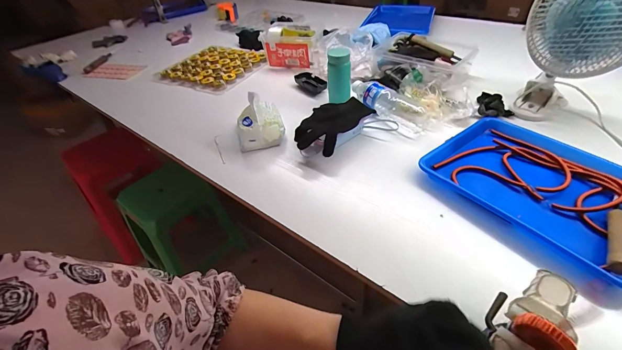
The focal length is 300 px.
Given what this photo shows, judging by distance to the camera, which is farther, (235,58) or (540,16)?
(235,58)

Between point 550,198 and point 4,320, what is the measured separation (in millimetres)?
647

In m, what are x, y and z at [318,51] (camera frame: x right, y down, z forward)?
(0.025, -0.433, 1.061)

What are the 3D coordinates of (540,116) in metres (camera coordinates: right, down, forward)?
(0.519, -0.133, 0.685)

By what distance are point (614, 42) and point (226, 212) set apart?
43.48 inches

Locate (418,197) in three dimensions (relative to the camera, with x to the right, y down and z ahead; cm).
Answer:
(19.4, 4.0, 54.6)

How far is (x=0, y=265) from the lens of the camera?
17.6 centimetres

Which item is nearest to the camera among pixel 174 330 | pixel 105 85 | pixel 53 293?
pixel 53 293

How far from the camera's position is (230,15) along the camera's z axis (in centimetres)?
156.0

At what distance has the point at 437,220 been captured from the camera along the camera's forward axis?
0.497 metres

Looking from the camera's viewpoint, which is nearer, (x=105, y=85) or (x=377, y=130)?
(x=377, y=130)

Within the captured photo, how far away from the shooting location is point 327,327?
0.321 metres

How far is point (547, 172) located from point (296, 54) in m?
0.745

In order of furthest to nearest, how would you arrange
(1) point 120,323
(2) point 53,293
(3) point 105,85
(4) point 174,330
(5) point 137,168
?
(5) point 137,168 → (3) point 105,85 → (4) point 174,330 → (1) point 120,323 → (2) point 53,293

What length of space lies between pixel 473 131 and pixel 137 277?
2.130ft

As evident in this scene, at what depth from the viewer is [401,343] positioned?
9.90 inches

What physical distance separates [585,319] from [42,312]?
52.5 centimetres

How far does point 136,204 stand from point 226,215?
312mm

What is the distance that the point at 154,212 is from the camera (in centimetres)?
104.5

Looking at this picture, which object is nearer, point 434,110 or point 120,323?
point 120,323

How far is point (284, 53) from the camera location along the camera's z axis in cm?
99.2

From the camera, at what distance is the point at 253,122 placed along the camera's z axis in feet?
2.139

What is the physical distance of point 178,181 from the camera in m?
1.080
